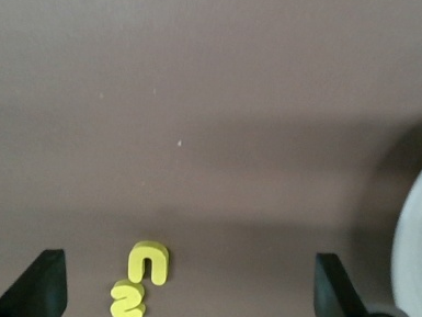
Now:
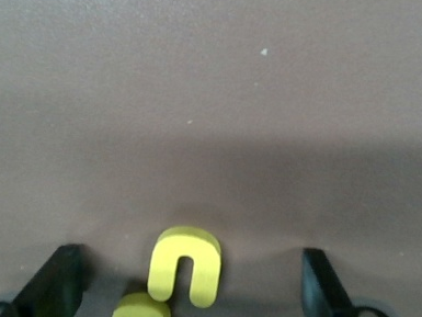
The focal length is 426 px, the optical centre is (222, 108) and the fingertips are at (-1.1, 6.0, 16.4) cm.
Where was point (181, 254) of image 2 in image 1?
[144, 257]
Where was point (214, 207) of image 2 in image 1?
[161, 229]
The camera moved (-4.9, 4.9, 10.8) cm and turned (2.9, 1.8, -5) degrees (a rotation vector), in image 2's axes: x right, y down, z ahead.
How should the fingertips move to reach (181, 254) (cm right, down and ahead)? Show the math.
Same point in image 1: (144, 257)
Lens distortion: small
With the camera's turn undone = (144, 257) rotated by (-2.9, -1.8, 5) degrees = (114, 275)
Parallax in x = 114 - 181 = -67 px
Pixels from centre = 114 - 222 = -108 px
Depth = (focal length × move right - pixels from centre × move ahead) / parallax = (426 × (-4.9) - (-108) × 10.8) / (-67) = (-2087.4 - (-1166.4)) / (-67) = -921 / (-67) = 13.7 cm
Right of the camera = (x - centre x) × depth / focal length = (181 - 222) × 13.7 / 426 = -1.3 cm
Down from the camera = (y - centre y) × depth / focal length = (254 - 108) × 13.7 / 426 = 4.7 cm
Offset = (right, down, depth) - fingertips = (-1.3, 4.7, 13.7) - (-1.1, 6.0, 16.4) = (-0.2, -1.3, -2.7) cm
Between the fingers? maybe
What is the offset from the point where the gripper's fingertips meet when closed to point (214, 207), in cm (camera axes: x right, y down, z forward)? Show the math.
Same point in image 1: (161, 229)
Lens distortion: small
With the camera's turn undone = (161, 229) rotated by (-2.9, -1.8, 5) degrees = (135, 247)
Parallax in x = 135 - 214 = -79 px
Pixels from centre = 135 - 222 = -87 px
Depth = (focal length × move right - pixels from centre × move ahead) / parallax = (426 × (-4.9) - (-87) × 10.8) / (-79) = (-2087.4 - (-939.6)) / (-79) = -1147.8 / (-79) = 14.5 cm
Right of the camera = (x - centre x) × depth / focal length = (214 - 222) × 14.5 / 426 = -0.3 cm
Down from the camera = (y - centre y) × depth / focal length = (207 - 108) × 14.5 / 426 = 3.4 cm
Offset = (right, down, depth) - fingertips = (-0.3, 3.4, 14.5) - (-1.1, 6.0, 16.4) = (0.8, -2.6, -1.9) cm
Between the fingers? no
